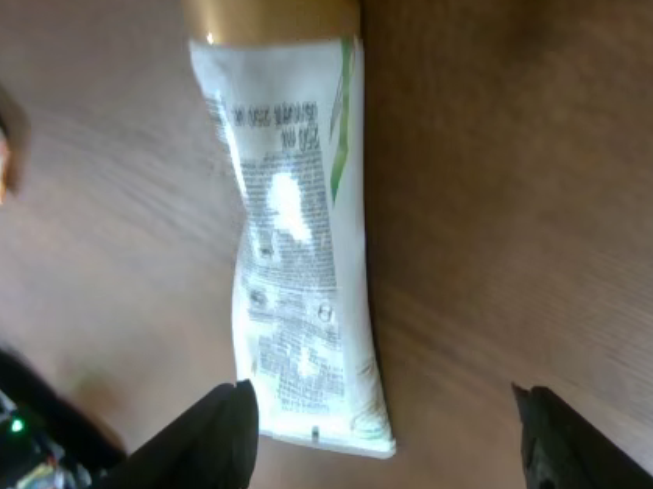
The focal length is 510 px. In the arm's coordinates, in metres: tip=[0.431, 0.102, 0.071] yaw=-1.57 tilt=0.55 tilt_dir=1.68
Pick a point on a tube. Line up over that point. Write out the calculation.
Tube: pixel (271, 0)
Where the gripper would land: (512, 242)
Error right in the image ≈ -0.056 m
Error up in the image ≈ 0.067 m
Image right, in the arm's axes = (cos(yaw), sin(yaw)) = (cos(-1.57), sin(-1.57)) = (0.001, -1.000)
Image up, in the arm's axes = (-sin(yaw), cos(yaw)) = (1.000, 0.001)
Move = error right · image right + error up · image up = -0.056 · (0.001, -1.000) + 0.067 · (1.000, 0.001) = (0.067, 0.056) m
Target = tip + move = (0.431, 0.102) + (0.067, 0.056) = (0.498, 0.158) m
Distance to move = √(0.067² + 0.056²) = 0.087 m
Lined up already (within 0.02 m)? 0.087 ≥ 0.02, so no
